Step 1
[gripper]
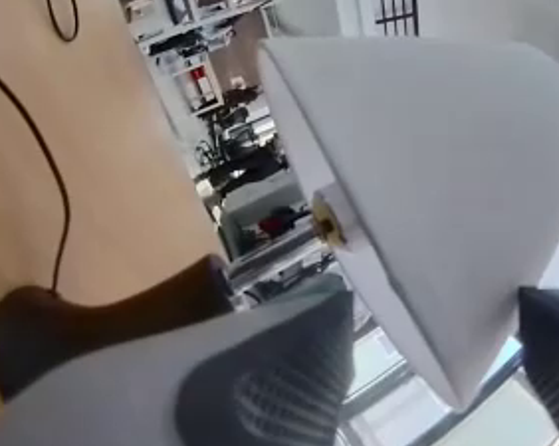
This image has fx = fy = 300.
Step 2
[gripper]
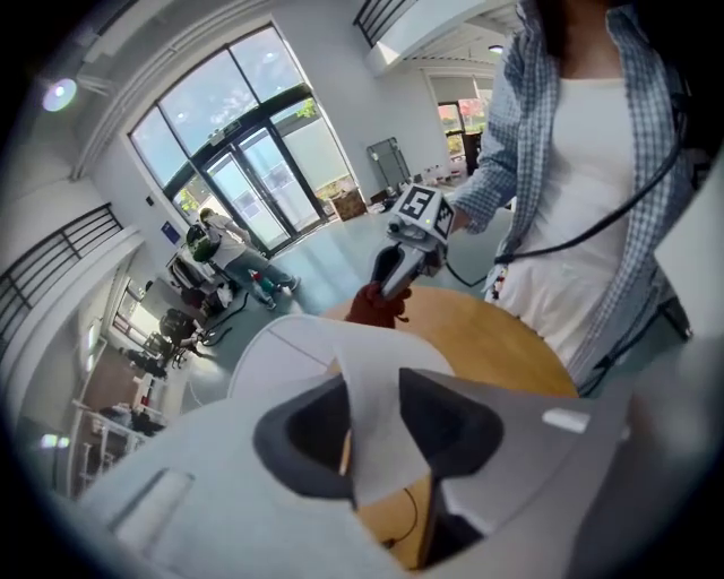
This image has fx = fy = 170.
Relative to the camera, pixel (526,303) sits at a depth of 12 inches.
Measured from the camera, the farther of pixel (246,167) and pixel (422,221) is pixel (246,167).
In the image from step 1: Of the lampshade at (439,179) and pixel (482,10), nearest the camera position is the lampshade at (439,179).
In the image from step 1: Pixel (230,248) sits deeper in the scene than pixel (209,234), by 120 inches.
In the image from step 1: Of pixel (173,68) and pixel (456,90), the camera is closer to pixel (456,90).
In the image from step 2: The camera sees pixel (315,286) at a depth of 80 inches.
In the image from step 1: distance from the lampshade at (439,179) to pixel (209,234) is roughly 25 inches
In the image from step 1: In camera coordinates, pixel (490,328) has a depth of 3 inches.
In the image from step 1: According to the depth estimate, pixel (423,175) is 3 inches from the camera.
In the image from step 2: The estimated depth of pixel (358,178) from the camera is 109 inches.
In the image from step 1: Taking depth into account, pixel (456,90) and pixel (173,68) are 207 inches apart.
